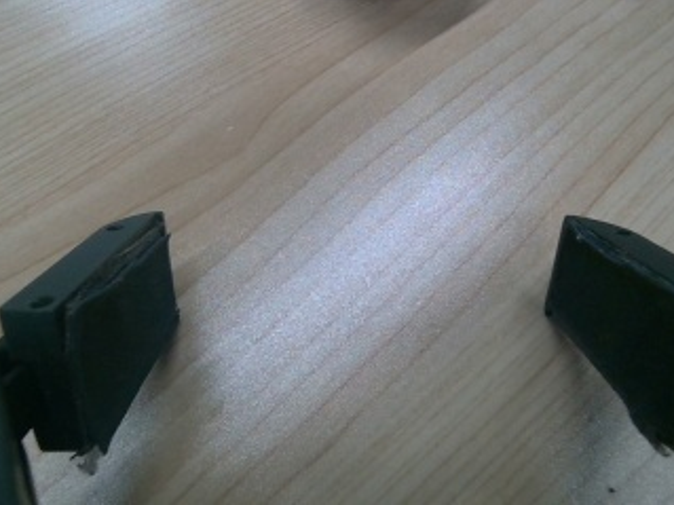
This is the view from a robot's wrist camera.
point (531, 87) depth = 5.1 inches
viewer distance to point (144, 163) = 4.5 inches
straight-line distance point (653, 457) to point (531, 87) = 3.8 inches
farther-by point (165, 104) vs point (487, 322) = 0.9 inches
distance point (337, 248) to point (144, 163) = 2.1 inches
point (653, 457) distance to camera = 3.6 inches
